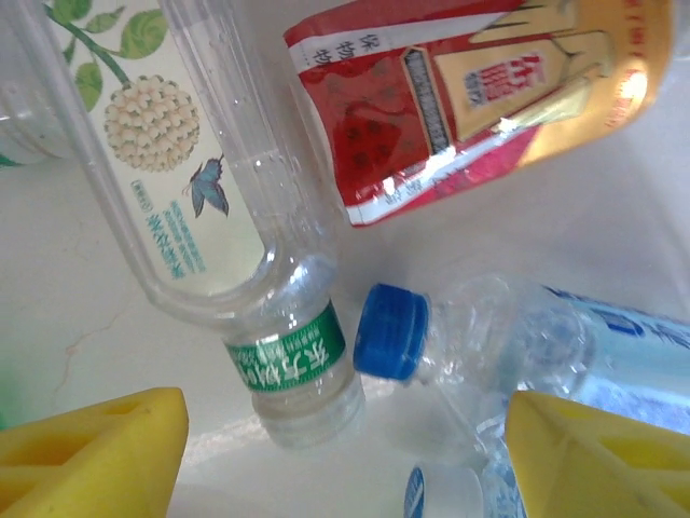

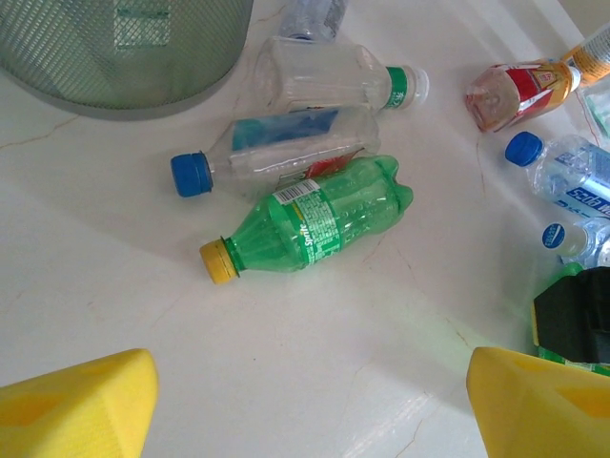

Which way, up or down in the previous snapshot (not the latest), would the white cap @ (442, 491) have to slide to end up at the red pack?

up

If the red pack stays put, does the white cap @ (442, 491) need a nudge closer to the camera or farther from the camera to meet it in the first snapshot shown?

closer

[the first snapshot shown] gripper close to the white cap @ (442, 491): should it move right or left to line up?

right

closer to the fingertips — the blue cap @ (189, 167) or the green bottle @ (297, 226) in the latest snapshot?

the green bottle

